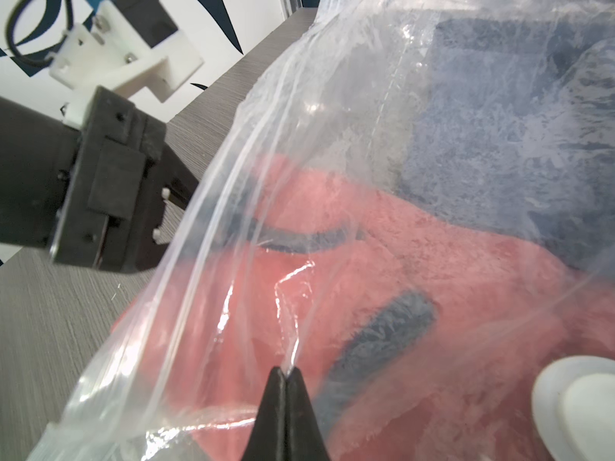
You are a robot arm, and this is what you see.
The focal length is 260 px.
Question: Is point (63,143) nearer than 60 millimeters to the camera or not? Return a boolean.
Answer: False

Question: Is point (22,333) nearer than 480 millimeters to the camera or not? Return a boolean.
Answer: True

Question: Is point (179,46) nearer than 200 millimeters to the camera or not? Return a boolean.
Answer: True

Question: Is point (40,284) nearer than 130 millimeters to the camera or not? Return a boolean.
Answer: False

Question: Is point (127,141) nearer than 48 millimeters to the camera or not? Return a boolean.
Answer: False

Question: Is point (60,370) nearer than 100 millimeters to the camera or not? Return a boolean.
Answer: False

